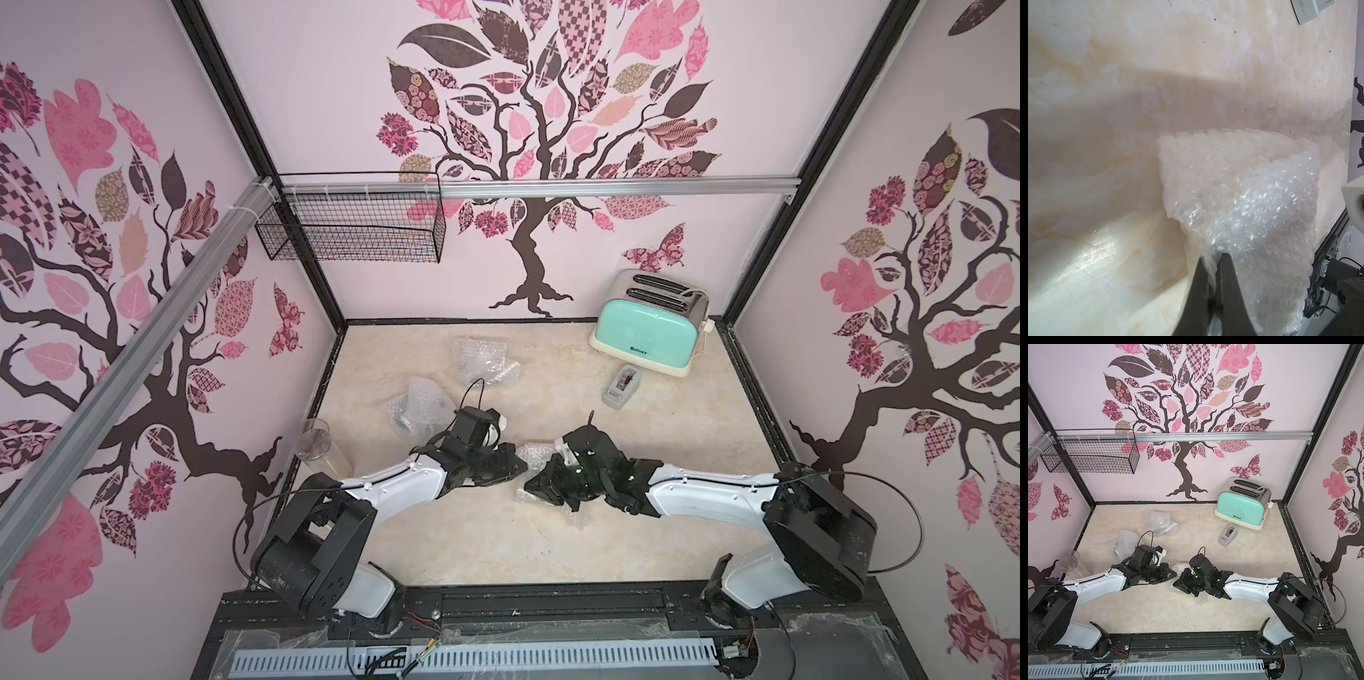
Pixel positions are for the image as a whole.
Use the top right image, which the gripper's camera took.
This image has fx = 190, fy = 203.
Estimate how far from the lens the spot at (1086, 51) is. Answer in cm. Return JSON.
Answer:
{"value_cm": 10.0}
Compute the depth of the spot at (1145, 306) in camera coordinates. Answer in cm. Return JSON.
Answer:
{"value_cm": 13.9}
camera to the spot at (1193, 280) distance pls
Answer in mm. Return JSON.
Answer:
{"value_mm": 76}
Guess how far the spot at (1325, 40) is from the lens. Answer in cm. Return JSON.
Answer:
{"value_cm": 31.1}
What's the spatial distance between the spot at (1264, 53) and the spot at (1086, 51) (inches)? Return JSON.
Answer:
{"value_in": 7.0}
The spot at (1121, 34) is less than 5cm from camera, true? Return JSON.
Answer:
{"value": false}
